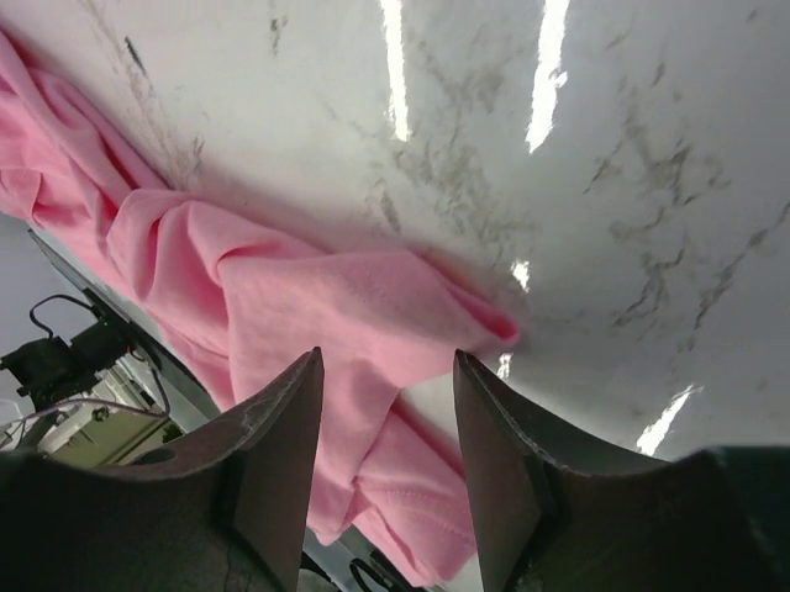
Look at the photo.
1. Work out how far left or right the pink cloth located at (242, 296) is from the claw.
Left 5.5 cm.
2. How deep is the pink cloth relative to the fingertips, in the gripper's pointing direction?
4.0 cm.
